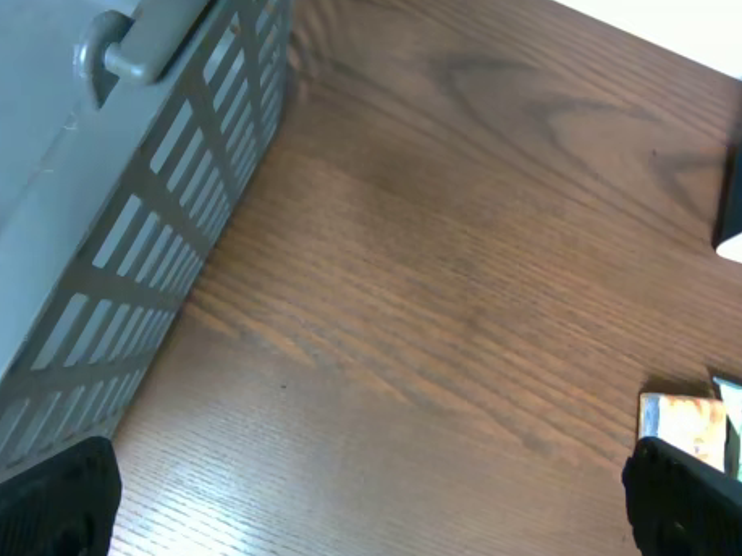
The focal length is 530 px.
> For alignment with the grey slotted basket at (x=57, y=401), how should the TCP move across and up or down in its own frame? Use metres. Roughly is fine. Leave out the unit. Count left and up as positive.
(+0.11, -0.05)
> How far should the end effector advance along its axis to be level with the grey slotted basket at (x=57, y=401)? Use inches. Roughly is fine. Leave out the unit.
3
